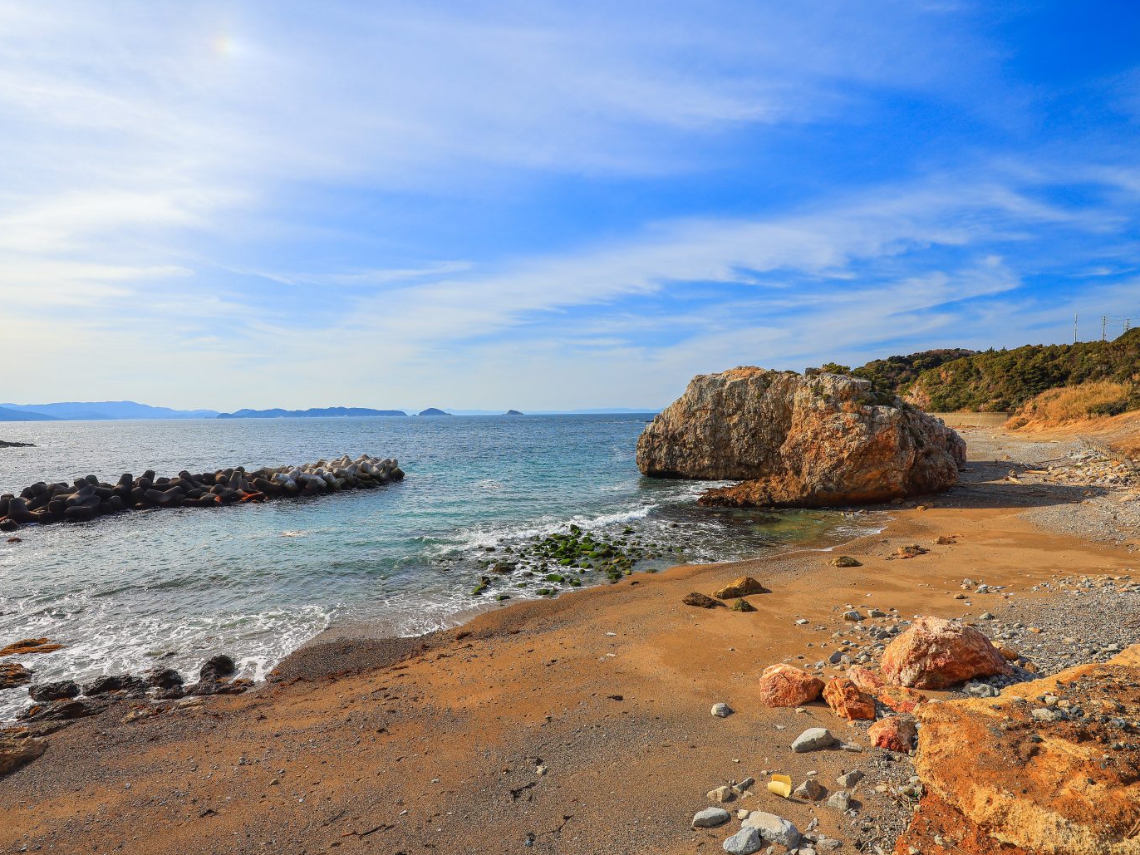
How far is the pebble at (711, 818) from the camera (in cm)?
456.2
